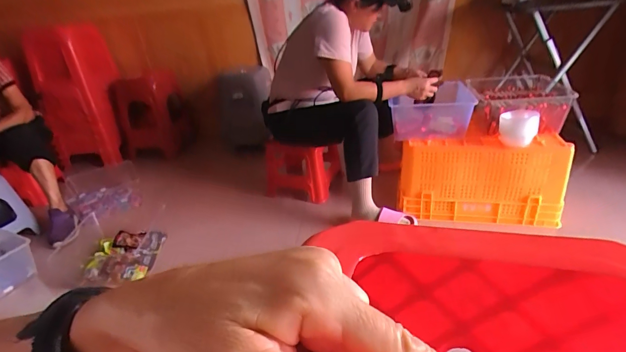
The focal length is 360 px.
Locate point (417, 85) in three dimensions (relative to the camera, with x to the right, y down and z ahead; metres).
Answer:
(0.368, -0.317, 1.260)

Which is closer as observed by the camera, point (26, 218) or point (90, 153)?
point (26, 218)

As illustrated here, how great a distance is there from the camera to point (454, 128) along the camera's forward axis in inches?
51.99

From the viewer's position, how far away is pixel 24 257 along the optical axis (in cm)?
132.3

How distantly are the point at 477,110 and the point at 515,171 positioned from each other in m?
0.243

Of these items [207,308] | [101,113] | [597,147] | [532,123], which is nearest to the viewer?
[207,308]

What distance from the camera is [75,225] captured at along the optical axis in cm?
157.9

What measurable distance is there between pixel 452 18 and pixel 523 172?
0.824 m

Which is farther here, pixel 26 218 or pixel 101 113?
pixel 101 113

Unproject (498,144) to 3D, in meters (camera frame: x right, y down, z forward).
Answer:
(0.626, -0.106, 1.208)

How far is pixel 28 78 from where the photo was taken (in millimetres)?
2021

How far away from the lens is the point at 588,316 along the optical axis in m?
0.255

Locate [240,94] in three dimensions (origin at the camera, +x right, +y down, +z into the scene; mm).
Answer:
(-413, -468, 2053)

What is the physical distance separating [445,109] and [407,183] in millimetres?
322

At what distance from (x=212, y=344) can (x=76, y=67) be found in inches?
89.36

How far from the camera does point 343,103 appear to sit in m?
1.380

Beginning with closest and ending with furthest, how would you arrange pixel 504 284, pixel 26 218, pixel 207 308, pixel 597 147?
pixel 207 308 → pixel 504 284 → pixel 26 218 → pixel 597 147

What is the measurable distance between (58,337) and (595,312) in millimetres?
340

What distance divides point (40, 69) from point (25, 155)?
710 millimetres

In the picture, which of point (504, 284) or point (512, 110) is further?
point (512, 110)

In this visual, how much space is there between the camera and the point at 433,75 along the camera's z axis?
126.5cm

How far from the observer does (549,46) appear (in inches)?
58.00

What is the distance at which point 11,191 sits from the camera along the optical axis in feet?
4.930
